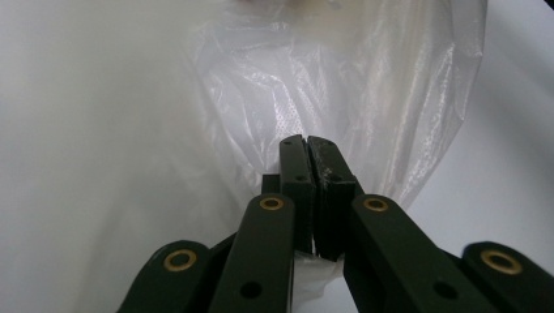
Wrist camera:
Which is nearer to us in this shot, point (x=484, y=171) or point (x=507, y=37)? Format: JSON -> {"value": "point (x=484, y=171)"}
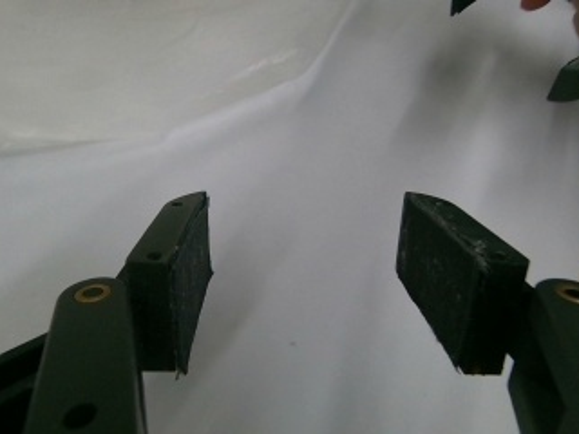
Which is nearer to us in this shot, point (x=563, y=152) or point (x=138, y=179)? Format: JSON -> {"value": "point (x=138, y=179)"}
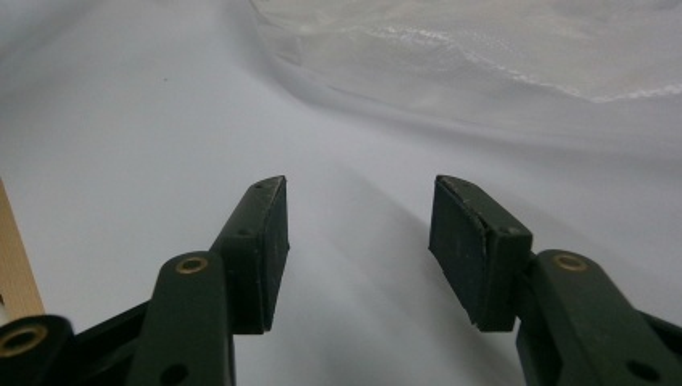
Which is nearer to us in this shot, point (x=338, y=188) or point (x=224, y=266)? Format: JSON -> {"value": "point (x=224, y=266)"}
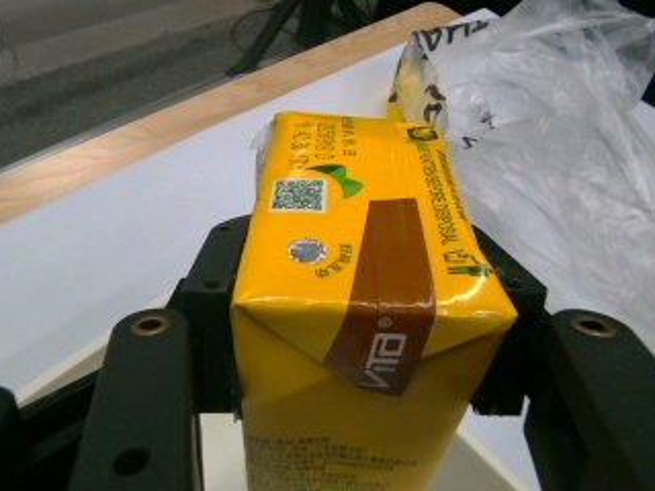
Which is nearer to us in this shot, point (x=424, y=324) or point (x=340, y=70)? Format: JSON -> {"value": "point (x=424, y=324)"}
